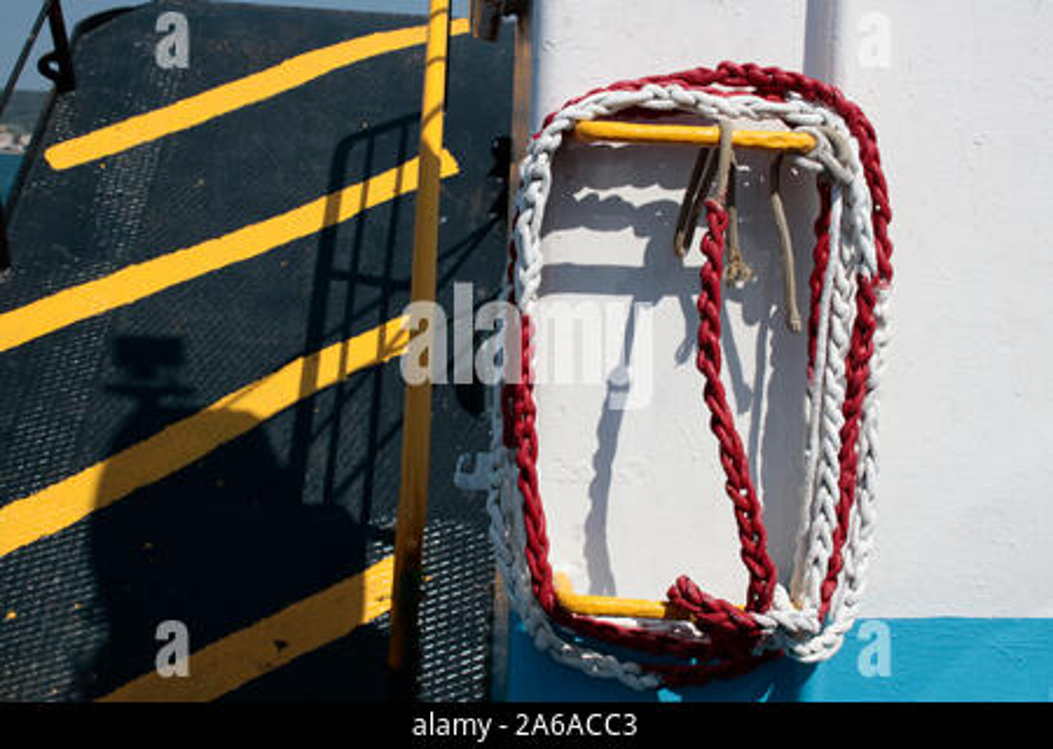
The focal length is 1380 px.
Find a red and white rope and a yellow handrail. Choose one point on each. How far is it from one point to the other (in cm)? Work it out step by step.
Red and white rope: pixel (829, 396), depth ≈ 208.5 cm
Yellow handrail: pixel (689, 134), depth ≈ 204.6 cm
Gap in the image plane ≈ 44.5 cm
Depth gap = 208.5 - 204.6 = 3.9 cm
Distance = √(gap in the image plane² + depth gap²) = √(44.5² + 3.9²) = 44.7 cm
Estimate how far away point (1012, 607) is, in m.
2.339
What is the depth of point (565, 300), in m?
2.143
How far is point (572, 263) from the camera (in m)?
2.138
